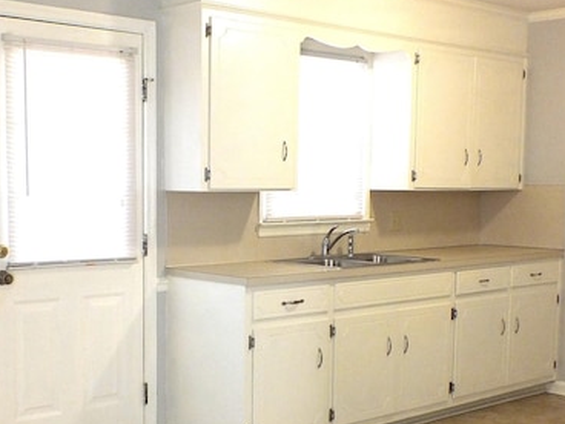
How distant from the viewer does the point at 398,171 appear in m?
5.07

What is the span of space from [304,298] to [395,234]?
1439 millimetres

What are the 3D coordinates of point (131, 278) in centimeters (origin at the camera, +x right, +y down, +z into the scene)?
(-70, 31, 417)

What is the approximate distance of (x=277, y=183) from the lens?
433cm

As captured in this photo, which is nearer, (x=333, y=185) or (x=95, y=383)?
(x=95, y=383)

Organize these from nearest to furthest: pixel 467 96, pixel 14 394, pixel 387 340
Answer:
pixel 14 394
pixel 387 340
pixel 467 96

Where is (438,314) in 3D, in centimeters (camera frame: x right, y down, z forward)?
(81, 53, 480)

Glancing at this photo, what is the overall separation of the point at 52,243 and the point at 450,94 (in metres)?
2.46

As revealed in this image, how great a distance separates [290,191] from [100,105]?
112 cm

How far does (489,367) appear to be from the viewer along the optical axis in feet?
16.9

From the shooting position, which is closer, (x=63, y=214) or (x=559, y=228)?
(x=63, y=214)

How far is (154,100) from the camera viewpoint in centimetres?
421

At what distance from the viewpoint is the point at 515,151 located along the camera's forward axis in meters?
5.71

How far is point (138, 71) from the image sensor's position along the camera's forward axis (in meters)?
4.17

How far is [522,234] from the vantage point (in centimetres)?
583

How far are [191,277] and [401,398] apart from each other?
4.21 feet

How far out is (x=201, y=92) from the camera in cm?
402

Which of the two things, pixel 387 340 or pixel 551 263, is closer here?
pixel 387 340

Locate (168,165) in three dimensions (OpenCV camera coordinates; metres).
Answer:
(-0.53, -0.22, 4.21)

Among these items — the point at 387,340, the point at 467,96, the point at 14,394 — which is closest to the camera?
the point at 14,394

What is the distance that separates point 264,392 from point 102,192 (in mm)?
1148

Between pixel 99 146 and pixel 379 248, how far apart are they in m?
1.96

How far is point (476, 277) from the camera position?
16.5ft
